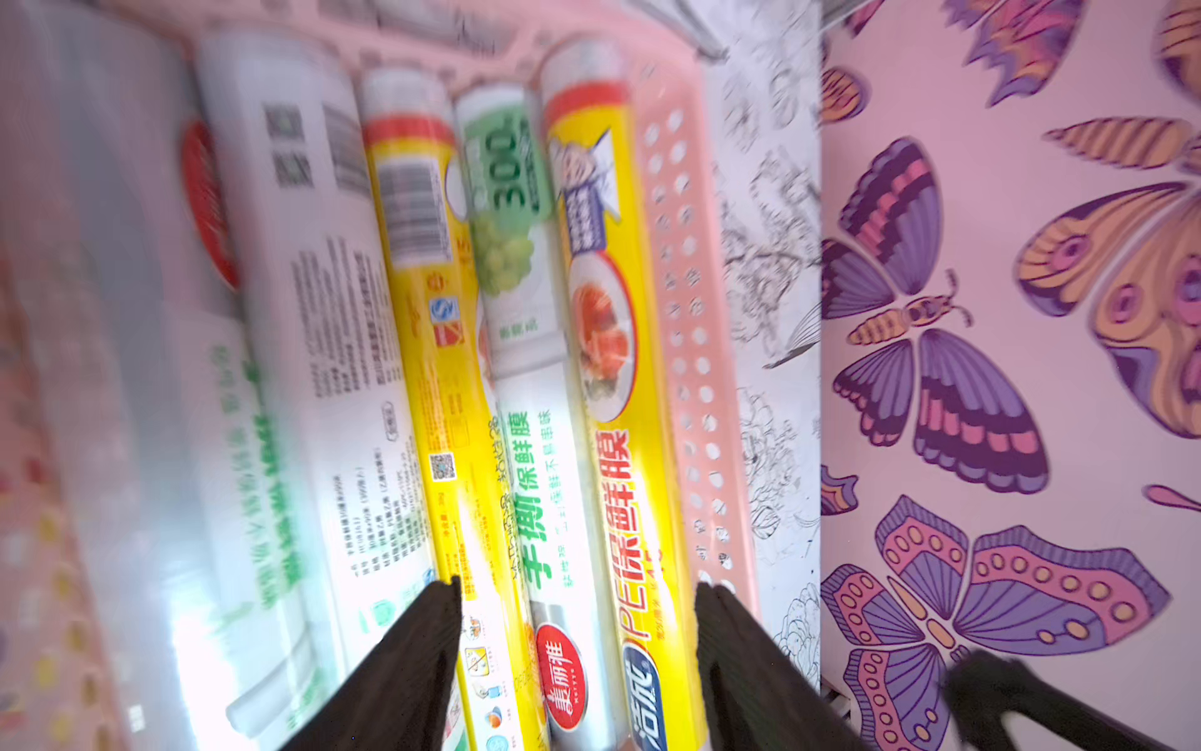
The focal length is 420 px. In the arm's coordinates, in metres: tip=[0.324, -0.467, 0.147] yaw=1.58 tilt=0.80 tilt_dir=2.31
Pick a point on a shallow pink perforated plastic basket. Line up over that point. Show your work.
Shallow pink perforated plastic basket: at (356, 42)
Where the gripper would land: (442, 510)
Gap right in the picture ~ -0.034 m
Gap up in the picture ~ 0.153 m
Picture right, in the arm's axes = (cos(yaw), sin(yaw)) = (cos(1.58), sin(1.58)) = (-0.009, 1.000)
Picture up, in the arm's axes = (-sin(yaw), cos(yaw)) = (-1.000, -0.009)
Move = gap right * picture right + gap up * picture up = -0.034 * (-0.009, 1.000) + 0.153 * (-1.000, -0.009) = (-0.153, -0.035) m
New position = tip + move = (0.324, -0.467) + (-0.153, -0.035) = (0.171, -0.502) m
Distance to move = sqrt((-0.153)**2 + (-0.035)**2) = 0.157 m
Lined up before the move (within 0.02 m)? 0.157 >= 0.02, so no
